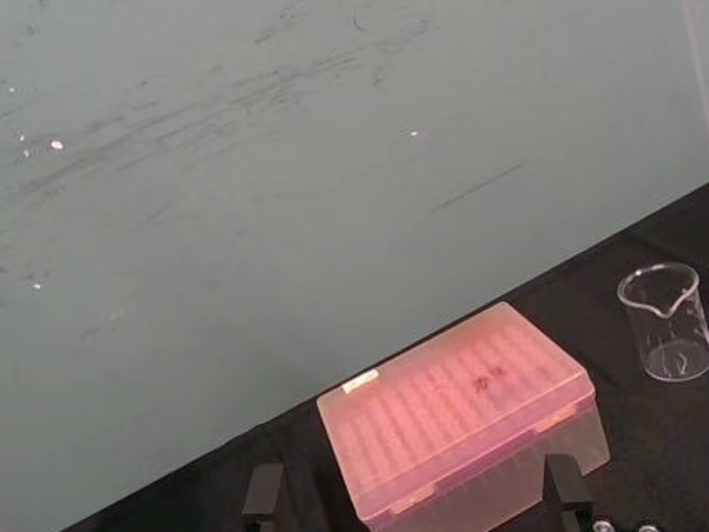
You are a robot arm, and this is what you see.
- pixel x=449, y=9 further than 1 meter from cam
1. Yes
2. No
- 2.
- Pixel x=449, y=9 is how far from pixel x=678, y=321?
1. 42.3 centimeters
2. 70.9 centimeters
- 1.
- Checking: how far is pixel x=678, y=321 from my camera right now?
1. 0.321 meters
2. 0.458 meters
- 1.
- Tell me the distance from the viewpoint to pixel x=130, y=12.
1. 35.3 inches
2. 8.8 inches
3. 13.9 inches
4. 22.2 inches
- 4.
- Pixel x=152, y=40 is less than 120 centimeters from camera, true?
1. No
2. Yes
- 2.
